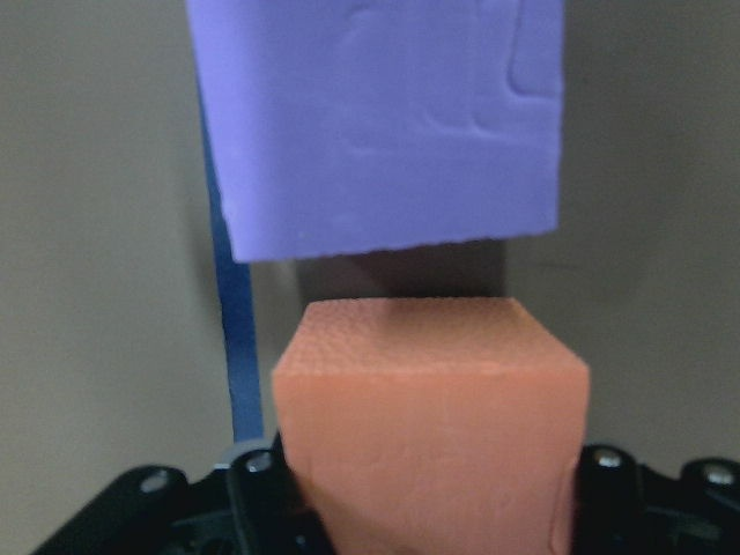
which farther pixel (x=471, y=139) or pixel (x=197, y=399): pixel (x=197, y=399)
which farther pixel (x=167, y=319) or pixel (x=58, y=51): pixel (x=167, y=319)
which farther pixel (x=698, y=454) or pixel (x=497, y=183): pixel (x=698, y=454)
